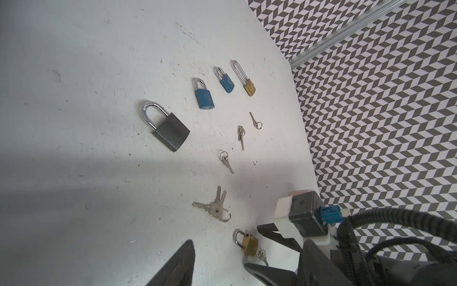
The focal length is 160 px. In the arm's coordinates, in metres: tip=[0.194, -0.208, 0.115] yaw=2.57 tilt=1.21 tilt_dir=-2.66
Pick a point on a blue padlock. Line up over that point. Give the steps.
Blue padlock: at (205, 97)
Where the gripper would land: (159, 248)
Gap right in the picture ≈ 0.014 m
Gap up in the picture ≈ 0.179 m
Picture right, in the arm's axes = (cos(yaw), sin(yaw)) = (cos(2.57), sin(2.57)) = (-0.841, 0.541)
Picture up, in the arm's axes = (-sin(yaw), cos(yaw)) = (-0.541, -0.841)
Move = gap right × picture right + gap up × picture up = 0.014 × (-0.841, 0.541) + 0.179 × (-0.541, -0.841) = (-0.109, -0.143) m
Goal = tip + move = (0.194, -0.208) + (-0.109, -0.143) = (0.085, -0.351) m
Distance to move = √((-0.109)² + (-0.143)²) = 0.180 m
Lined up before moving (within 0.02 m)? 0.180 ≥ 0.02, so no
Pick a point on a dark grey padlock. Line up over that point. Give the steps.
Dark grey padlock: at (171, 133)
Where the gripper would land: (159, 248)
Gap right in the picture ≈ -0.020 m, ignoring height (the point only appears right of the landing spot because of the viewpoint)
Gap up in the picture ≈ 0.103 m
Picture right, in the arm's axes = (cos(yaw), sin(yaw)) = (cos(2.57), sin(2.57)) = (-0.841, 0.541)
Picture up, in the arm's axes = (-sin(yaw), cos(yaw)) = (-0.541, -0.841)
Move = gap right × picture right + gap up × picture up = -0.020 × (-0.841, 0.541) + 0.103 × (-0.541, -0.841) = (-0.039, -0.097) m
Goal = tip + move = (0.194, -0.208) + (-0.039, -0.097) = (0.155, -0.305) m
Distance to move = √((-0.039)² + (-0.097)²) = 0.105 m
Lined up before moving (within 0.02 m)? 0.105 ≥ 0.02, so no
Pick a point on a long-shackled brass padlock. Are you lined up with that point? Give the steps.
Long-shackled brass padlock: at (249, 87)
Where the gripper would land: (159, 248)
Gap right in the picture ≈ 0.117 m
Gap up in the picture ≈ 0.290 m
Picture right, in the arm's axes = (cos(yaw), sin(yaw)) = (cos(2.57), sin(2.57)) = (-0.841, 0.541)
Picture up, in the arm's axes = (-sin(yaw), cos(yaw)) = (-0.541, -0.841)
Move = gap right × picture right + gap up × picture up = 0.117 × (-0.841, 0.541) + 0.290 × (-0.541, -0.841) = (-0.255, -0.181) m
Goal = tip + move = (0.194, -0.208) + (-0.255, -0.181) = (-0.061, -0.389) m
Distance to move = √((-0.255)² + (-0.181)²) = 0.313 m
Lined up (within 0.02 m)? 0.313 ≥ 0.02, so no
